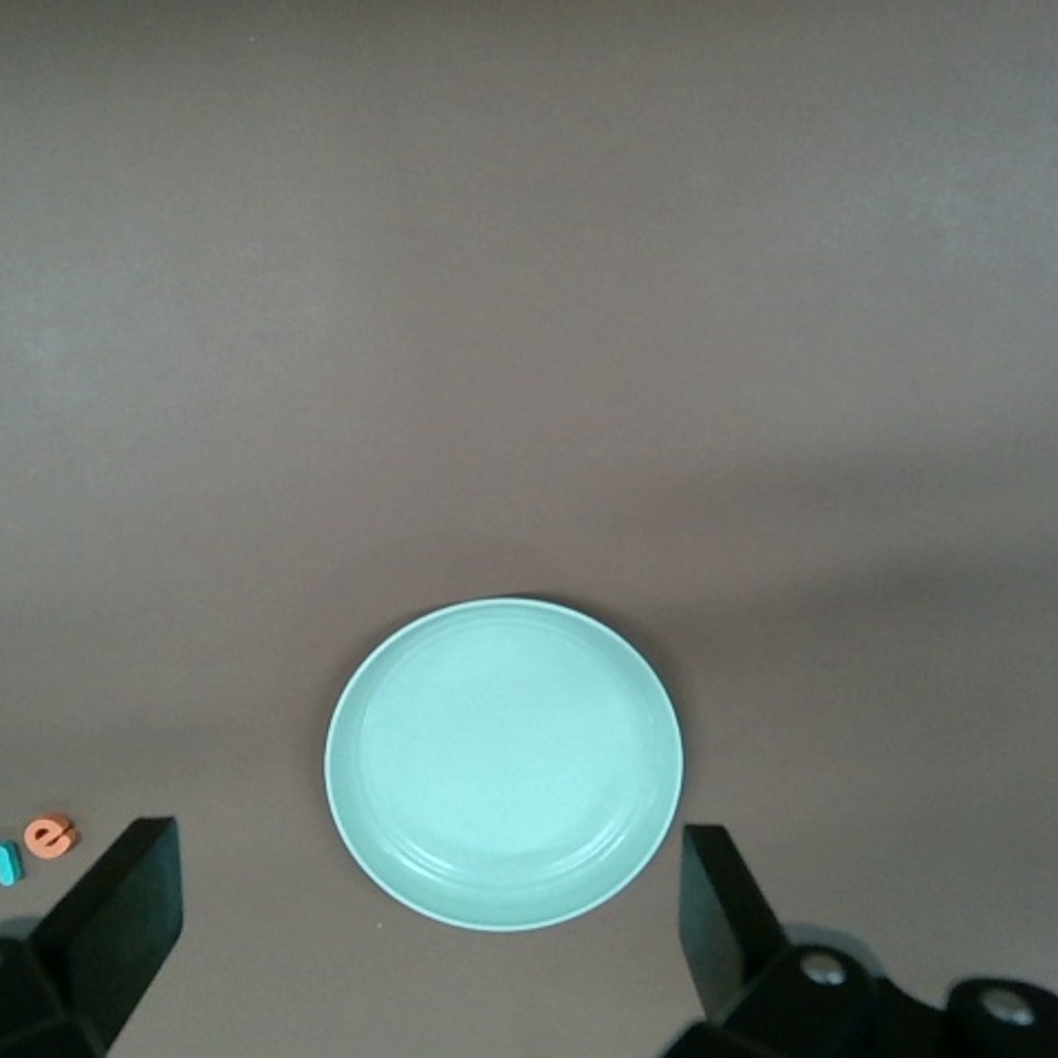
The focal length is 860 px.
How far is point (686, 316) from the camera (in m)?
0.452
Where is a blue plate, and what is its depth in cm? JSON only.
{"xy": [501, 761], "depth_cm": 49.3}
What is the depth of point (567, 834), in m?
0.500
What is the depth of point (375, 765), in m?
0.491
